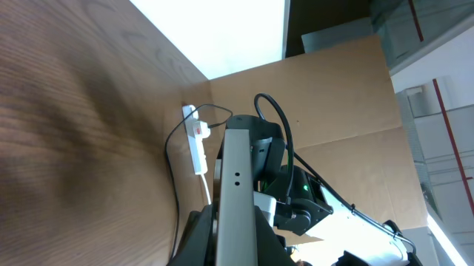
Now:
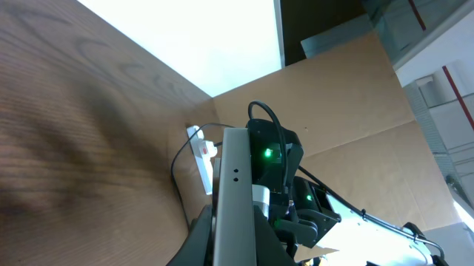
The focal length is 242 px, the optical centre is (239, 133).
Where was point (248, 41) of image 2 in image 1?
[254, 26]
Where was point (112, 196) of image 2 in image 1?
[107, 163]
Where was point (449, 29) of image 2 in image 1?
[445, 44]
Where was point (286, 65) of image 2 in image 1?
[286, 57]
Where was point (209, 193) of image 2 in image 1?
[198, 173]
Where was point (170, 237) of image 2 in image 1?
[158, 210]
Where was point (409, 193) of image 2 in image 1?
[387, 194]
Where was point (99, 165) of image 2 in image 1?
[97, 130]
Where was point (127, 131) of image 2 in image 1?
[125, 100]
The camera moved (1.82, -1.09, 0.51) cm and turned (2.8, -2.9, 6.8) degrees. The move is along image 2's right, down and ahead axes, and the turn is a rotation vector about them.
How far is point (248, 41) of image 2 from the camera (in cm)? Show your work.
In image 1: (254, 26)
Lens distortion: small
Corrected for the turn = (254, 26) rotated by (-2.8, 2.9, -6.8) degrees = (254, 38)
Parallax in x = 254 - 248 = 6 px, too small to triangulate
Depth by eye ~ 79.9 cm
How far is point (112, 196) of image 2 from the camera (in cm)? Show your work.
In image 1: (107, 163)
Lens distortion: small
Corrected for the turn = (107, 163) rotated by (-2.8, 2.9, -6.8) degrees = (126, 189)
Parallax in x = 126 - 112 = 14 px
Pixels from centre = 126 - 239 = -113 px
Depth = (focal length * move right - pixels from centre * move ahead) / parallax = (242 * 1.82 - (-113) * 0.51) / 14 = (440.44 - (-57.63)) / 14 = 498.07 / 14 = 35.6 cm
